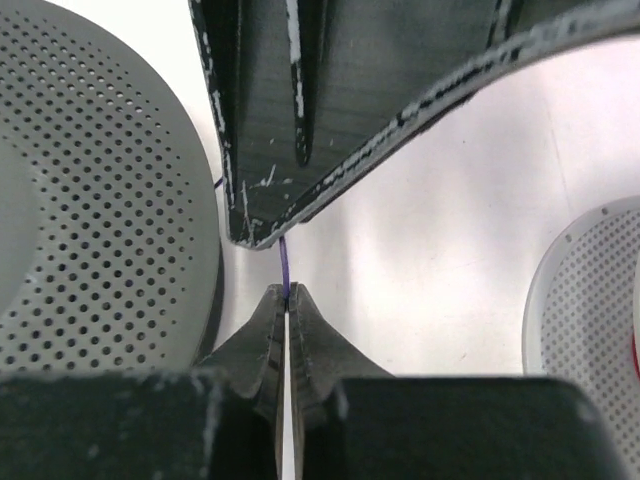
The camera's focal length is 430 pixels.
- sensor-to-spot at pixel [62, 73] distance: 143 millimeters
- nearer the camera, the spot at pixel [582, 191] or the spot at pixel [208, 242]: The spot at pixel [208, 242]
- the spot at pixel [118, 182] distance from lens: 135 millimeters
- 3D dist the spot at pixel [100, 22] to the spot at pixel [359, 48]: 205 millimeters
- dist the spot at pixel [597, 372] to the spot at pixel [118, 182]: 226 millimeters
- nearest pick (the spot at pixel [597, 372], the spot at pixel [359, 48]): The spot at pixel [359, 48]
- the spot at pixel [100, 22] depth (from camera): 228 millimeters
